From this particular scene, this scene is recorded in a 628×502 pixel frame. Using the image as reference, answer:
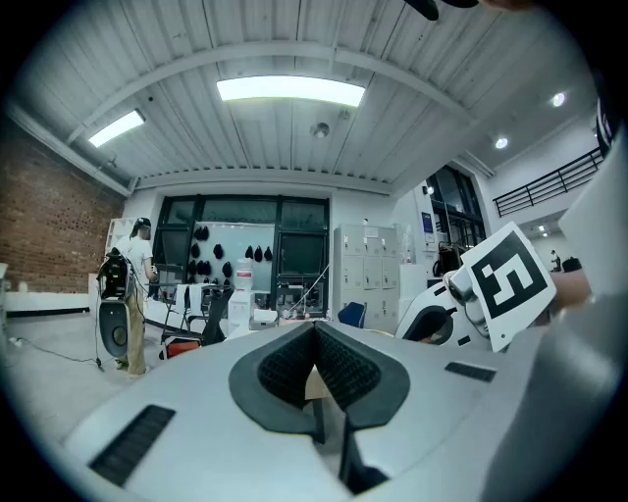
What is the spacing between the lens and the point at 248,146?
2.092 meters

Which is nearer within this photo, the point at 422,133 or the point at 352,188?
the point at 422,133

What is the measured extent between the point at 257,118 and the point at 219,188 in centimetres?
178.3

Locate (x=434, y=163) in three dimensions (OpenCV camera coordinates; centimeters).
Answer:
(213.1, -157.8, 201.1)

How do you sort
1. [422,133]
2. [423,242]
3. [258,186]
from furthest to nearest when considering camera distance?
[423,242] > [258,186] > [422,133]

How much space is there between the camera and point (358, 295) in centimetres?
219.7

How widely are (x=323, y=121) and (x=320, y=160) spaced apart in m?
0.854

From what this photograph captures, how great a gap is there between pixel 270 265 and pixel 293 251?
56.1 centimetres

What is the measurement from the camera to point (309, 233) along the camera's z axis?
3088mm

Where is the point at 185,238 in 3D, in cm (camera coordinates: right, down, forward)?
(-288.6, -27.1, 269.3)

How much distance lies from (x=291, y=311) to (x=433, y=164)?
12.474 feet

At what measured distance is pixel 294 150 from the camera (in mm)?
2264

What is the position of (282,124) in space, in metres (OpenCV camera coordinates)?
(-0.473, -1.810, 1.707)

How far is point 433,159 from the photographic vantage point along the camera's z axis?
195.9 centimetres

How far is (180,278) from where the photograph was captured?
2556 mm

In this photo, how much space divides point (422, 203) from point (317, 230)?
2.981 meters

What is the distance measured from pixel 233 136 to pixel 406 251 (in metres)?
3.564

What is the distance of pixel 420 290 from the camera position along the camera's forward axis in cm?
233.3

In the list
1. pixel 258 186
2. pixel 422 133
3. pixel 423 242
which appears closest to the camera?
pixel 422 133

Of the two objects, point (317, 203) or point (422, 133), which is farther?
point (317, 203)

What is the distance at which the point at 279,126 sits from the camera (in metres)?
1.758

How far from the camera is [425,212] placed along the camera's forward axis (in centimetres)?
336.6
